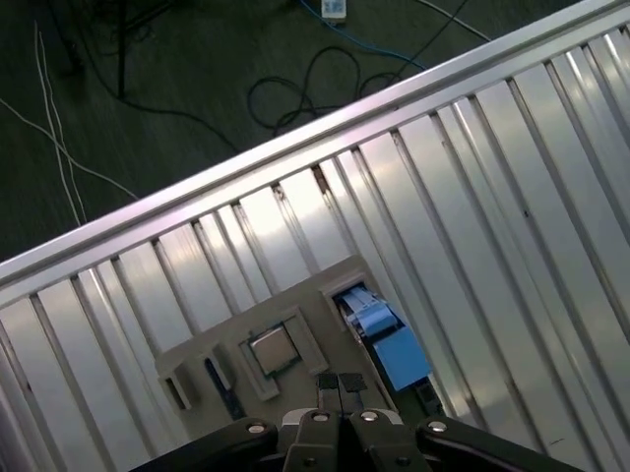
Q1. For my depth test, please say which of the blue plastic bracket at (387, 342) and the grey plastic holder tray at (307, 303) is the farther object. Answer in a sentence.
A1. Between the grey plastic holder tray at (307, 303) and the blue plastic bracket at (387, 342), the one that lies farther from the camera is the grey plastic holder tray.

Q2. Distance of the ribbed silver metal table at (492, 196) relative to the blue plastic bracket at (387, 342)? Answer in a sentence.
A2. The blue plastic bracket at (387, 342) and the ribbed silver metal table at (492, 196) sit about 23.0 cm from each other.

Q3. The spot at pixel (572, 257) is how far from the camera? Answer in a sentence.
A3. The camera sees the spot at pixel (572, 257) at a depth of 35.9 cm.

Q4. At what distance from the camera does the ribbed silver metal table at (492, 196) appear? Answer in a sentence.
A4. In camera coordinates, the ribbed silver metal table at (492, 196) has a depth of 36.1 cm.

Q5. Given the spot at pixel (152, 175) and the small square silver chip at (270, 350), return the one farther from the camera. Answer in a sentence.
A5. Of the pair the spot at pixel (152, 175) and the small square silver chip at (270, 350), the one farther out is the spot at pixel (152, 175).

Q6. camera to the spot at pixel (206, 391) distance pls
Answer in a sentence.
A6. By my estimate, the spot at pixel (206, 391) is 34.0 cm from the camera.

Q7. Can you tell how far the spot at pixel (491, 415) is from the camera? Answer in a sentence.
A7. In this image, the depth of the spot at pixel (491, 415) is roughly 35.3 cm.

